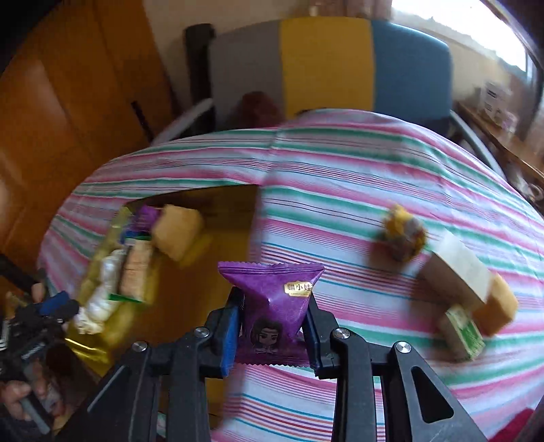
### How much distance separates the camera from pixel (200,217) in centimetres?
approximately 28.9cm

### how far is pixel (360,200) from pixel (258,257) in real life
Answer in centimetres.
approximately 17.7cm

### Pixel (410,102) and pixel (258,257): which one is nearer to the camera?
pixel (258,257)

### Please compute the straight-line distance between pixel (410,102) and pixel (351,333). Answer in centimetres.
approximately 93.3cm

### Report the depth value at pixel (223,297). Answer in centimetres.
approximately 23.5cm

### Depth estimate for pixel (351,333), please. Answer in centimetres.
approximately 7.4cm

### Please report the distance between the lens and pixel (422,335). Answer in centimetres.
approximately 17.1cm

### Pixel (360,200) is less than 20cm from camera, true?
nope

